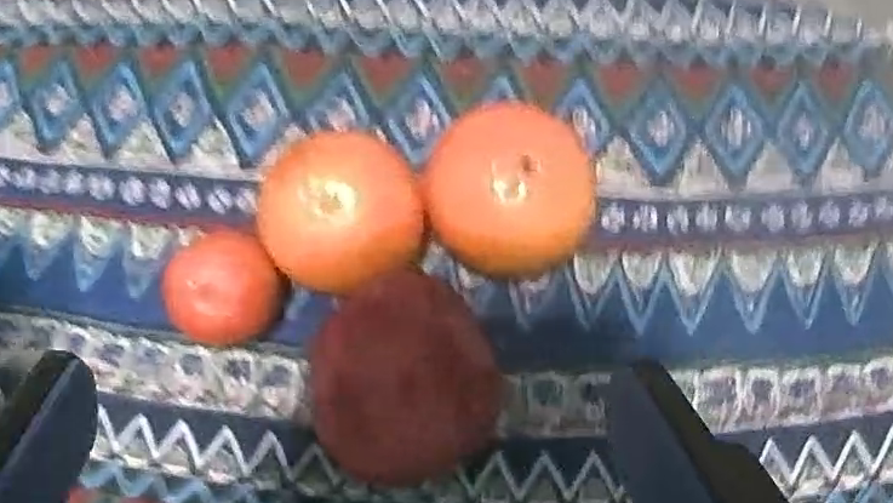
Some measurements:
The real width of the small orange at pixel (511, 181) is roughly 6.5 centimetres.
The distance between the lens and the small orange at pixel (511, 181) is 26.2 centimetres.
